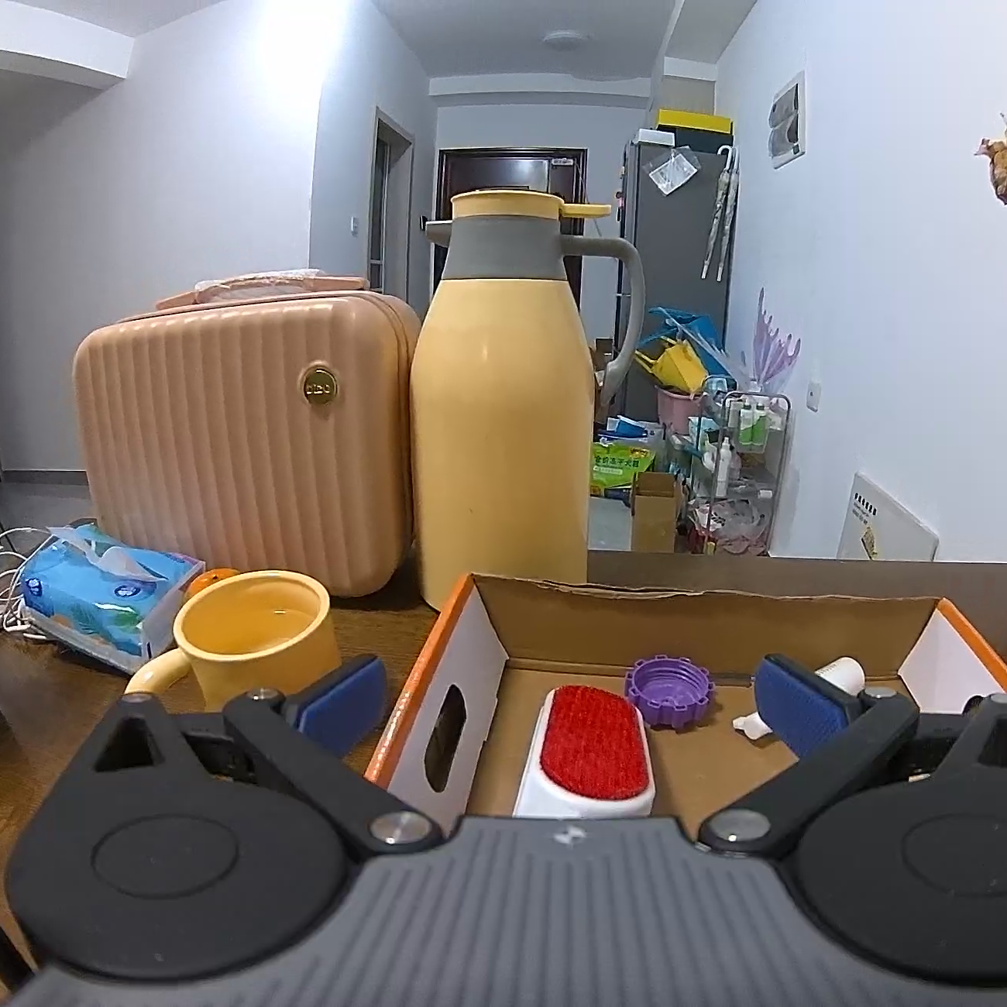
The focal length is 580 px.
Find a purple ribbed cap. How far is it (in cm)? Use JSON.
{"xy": [670, 688], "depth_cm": 33.7}
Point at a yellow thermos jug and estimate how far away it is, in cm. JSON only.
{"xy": [502, 403], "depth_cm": 37.5}
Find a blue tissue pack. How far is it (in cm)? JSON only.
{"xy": [107, 597], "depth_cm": 29.7}
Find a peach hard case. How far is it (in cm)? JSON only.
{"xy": [242, 434], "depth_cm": 36.8}
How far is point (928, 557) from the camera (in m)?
1.043
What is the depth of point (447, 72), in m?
3.315
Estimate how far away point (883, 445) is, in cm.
128.4
